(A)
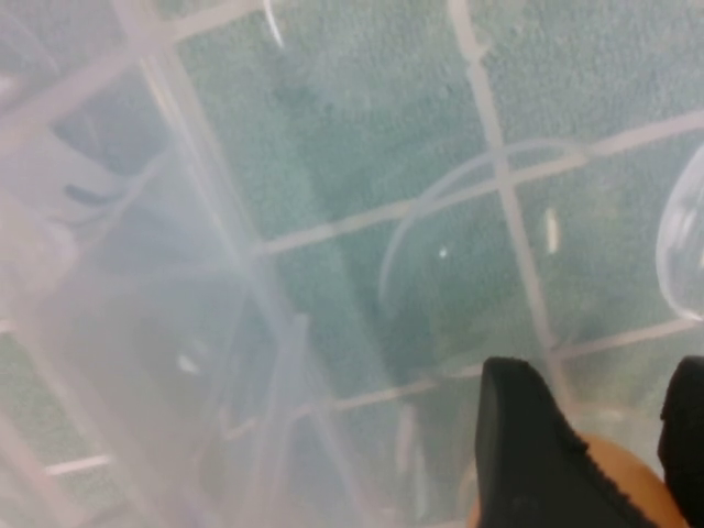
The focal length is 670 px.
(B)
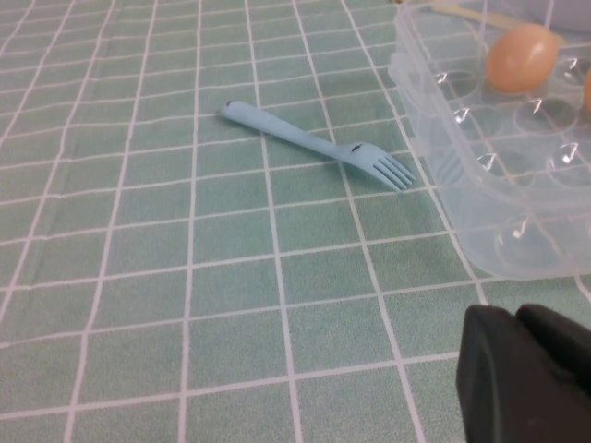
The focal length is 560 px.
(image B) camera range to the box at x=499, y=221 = 24.9 cm
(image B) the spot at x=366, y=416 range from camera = 22.8 cm
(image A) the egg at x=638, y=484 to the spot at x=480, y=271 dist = 4.3 cm
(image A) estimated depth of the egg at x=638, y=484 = 11.0 cm
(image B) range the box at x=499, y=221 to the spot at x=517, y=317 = 15.3 cm
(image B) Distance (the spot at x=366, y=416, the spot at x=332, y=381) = 2.1 cm
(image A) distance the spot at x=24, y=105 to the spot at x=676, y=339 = 12.1 cm
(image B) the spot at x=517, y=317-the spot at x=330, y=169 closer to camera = the spot at x=517, y=317
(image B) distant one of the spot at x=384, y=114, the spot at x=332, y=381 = the spot at x=384, y=114
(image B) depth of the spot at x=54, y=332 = 27.4 cm
